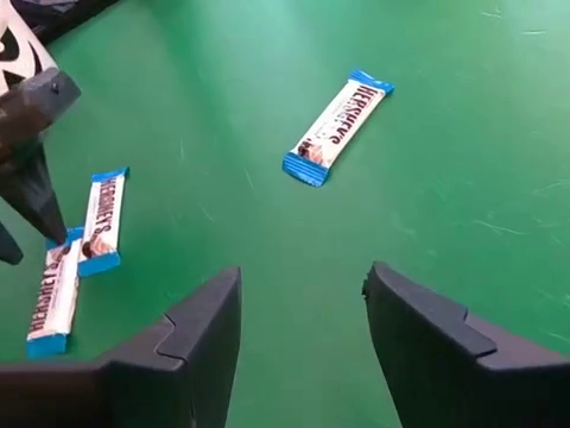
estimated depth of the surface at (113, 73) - 15.9 in.
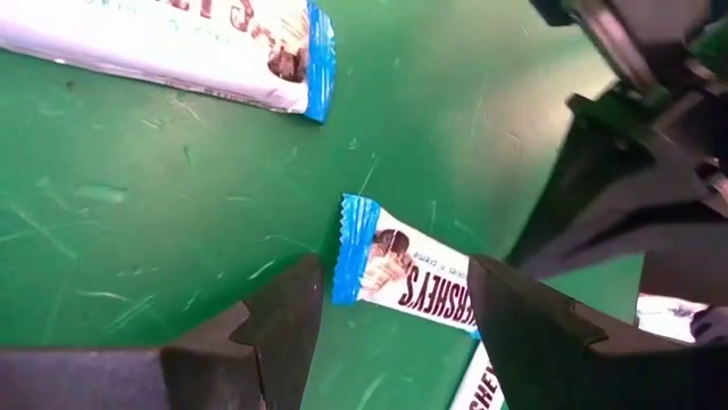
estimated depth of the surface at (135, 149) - 3.1 in.
